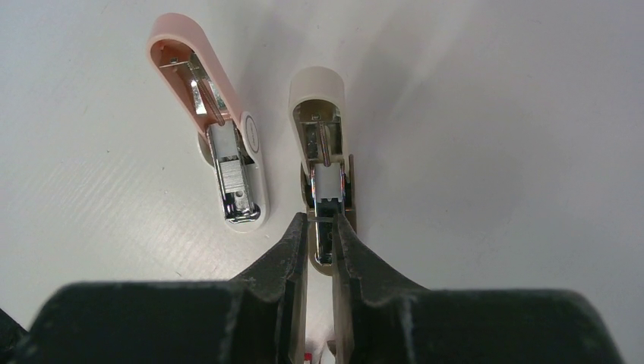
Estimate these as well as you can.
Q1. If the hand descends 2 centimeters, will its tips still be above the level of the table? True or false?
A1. True

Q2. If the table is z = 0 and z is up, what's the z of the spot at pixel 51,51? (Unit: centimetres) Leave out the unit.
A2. 0.0

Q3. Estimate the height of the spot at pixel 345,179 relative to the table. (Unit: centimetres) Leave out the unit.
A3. 2.1

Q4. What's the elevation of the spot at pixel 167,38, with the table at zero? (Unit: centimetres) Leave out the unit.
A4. 6.7

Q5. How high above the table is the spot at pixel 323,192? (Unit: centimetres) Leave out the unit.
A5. 2.4

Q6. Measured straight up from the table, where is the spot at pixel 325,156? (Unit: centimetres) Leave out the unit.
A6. 3.2

